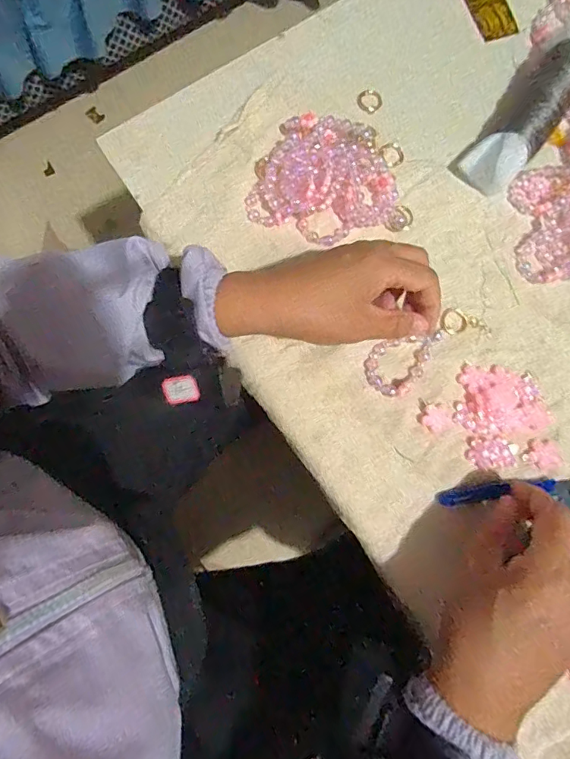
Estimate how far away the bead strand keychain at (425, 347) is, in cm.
38.3
